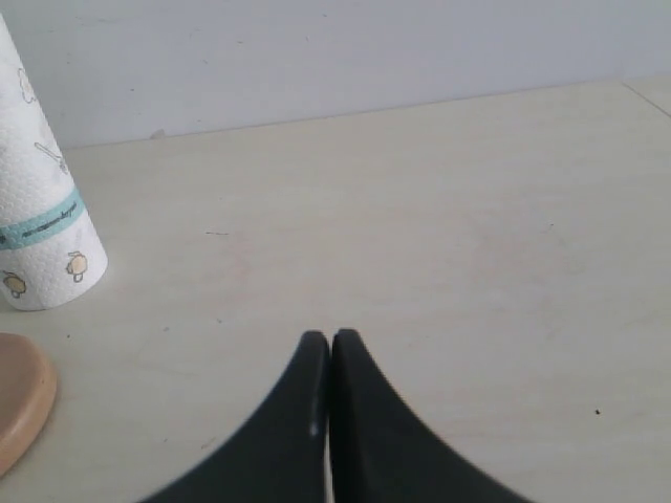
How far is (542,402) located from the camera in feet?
0.97

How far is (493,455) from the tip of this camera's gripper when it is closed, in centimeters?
19.5

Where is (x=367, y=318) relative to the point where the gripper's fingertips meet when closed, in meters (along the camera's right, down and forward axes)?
(0.024, 0.030, 0.246)

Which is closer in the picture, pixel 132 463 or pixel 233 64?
pixel 132 463

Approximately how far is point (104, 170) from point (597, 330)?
54.1 centimetres

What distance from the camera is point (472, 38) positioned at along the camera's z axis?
2.042ft

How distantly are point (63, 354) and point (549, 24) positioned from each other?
61.0 centimetres

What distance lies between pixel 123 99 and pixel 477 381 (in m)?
0.55

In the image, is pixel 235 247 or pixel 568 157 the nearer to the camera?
pixel 235 247

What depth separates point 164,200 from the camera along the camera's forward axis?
54.1 centimetres

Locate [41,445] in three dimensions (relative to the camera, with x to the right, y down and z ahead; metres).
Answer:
(-0.174, 0.129, 0.311)

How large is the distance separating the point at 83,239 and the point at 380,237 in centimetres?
24.3

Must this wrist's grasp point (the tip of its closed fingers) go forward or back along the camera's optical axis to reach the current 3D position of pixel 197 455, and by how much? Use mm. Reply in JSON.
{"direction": "forward", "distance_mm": 174}

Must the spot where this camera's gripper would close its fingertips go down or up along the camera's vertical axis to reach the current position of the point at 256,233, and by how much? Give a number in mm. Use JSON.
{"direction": "up", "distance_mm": 29}

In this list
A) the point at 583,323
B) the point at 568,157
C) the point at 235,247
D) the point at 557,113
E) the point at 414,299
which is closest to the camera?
the point at 583,323

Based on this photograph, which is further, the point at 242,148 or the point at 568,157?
the point at 242,148

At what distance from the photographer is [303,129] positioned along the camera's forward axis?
650mm

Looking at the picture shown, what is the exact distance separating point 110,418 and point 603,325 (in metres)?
0.32

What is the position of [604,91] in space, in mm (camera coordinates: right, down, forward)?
(328, -169, 633)

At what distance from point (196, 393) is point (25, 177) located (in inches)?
7.77

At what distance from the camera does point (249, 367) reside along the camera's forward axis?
0.34 m

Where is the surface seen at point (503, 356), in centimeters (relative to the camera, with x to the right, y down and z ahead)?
(10.6, 7.9, 32.5)

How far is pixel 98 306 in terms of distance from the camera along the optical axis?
412 mm

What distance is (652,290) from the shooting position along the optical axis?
1.169 ft

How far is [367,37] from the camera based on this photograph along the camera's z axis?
0.62 metres

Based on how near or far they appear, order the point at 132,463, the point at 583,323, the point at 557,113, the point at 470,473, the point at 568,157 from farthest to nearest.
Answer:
the point at 557,113 → the point at 568,157 → the point at 583,323 → the point at 132,463 → the point at 470,473

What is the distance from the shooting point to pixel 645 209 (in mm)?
432
